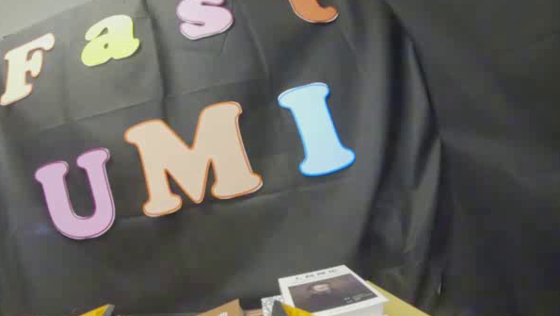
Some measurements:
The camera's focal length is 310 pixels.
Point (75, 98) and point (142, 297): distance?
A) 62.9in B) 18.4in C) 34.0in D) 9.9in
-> C
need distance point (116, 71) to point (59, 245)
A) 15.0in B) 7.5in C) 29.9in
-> C
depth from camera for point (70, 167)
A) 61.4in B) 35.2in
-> B
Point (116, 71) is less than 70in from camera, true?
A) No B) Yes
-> B
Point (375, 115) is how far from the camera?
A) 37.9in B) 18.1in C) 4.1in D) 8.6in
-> A
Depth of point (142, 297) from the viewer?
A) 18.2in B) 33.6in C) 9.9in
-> B
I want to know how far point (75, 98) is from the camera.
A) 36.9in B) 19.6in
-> A
